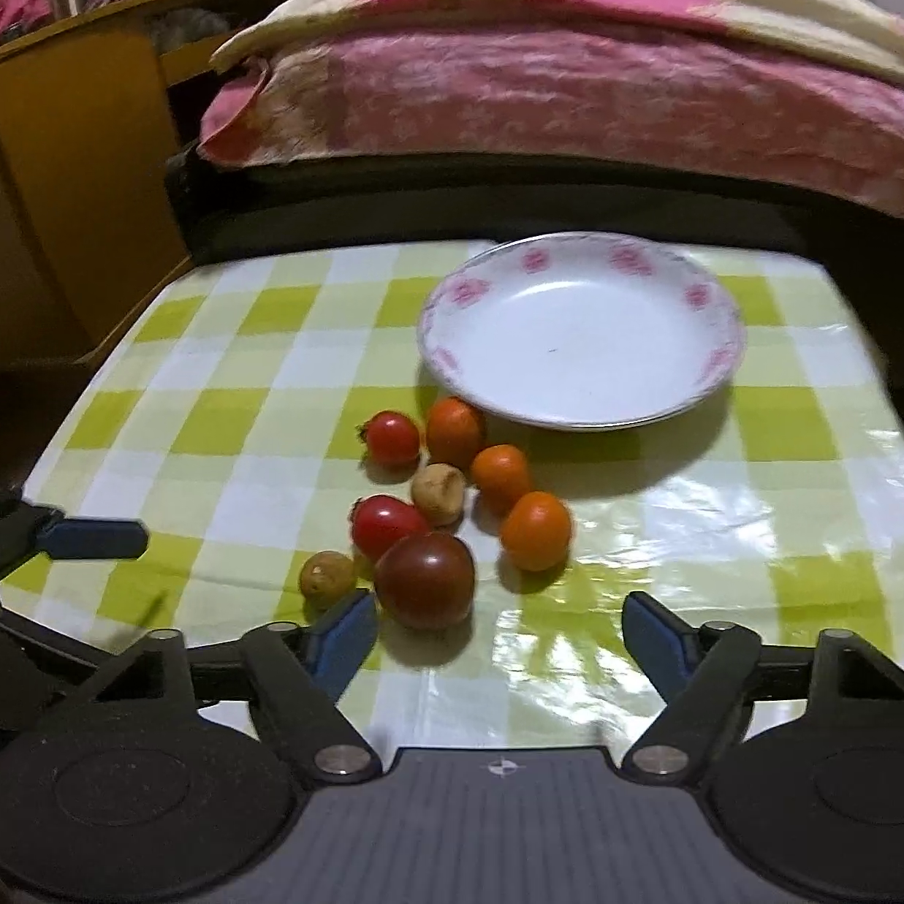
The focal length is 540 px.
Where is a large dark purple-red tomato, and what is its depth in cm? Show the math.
Location: (427, 579)
Endpoints: (414, 533), (436, 630)
Size in the image = √((436 - 414)² + (630 - 533)²) = 99 px
Actual size ≈ 3.9 cm
Distance = focal length × actual size / size in the image = 540 × 3.9 / 99 = 21.3 cm
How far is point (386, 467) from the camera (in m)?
0.280
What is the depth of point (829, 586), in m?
0.211
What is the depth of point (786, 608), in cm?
20.9
